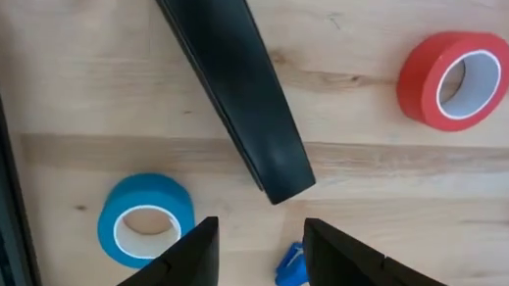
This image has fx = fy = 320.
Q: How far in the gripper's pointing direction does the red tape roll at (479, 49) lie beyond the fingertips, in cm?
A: 10.3 centimetres.
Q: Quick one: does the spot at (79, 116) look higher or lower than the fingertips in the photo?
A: Higher.
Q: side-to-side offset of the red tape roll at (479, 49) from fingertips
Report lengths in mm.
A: Right 137 millimetres.
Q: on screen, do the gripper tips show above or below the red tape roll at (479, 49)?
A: Below.
